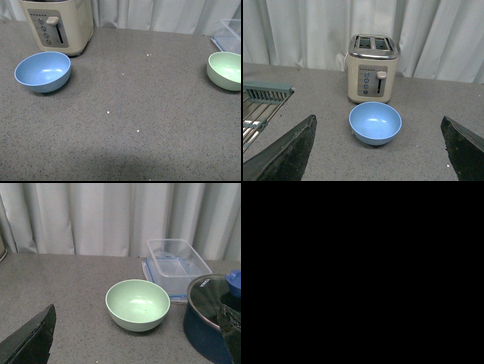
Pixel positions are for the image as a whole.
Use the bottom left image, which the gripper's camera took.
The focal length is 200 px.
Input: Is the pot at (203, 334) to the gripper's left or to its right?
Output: right
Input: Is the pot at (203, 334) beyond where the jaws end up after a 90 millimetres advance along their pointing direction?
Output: yes
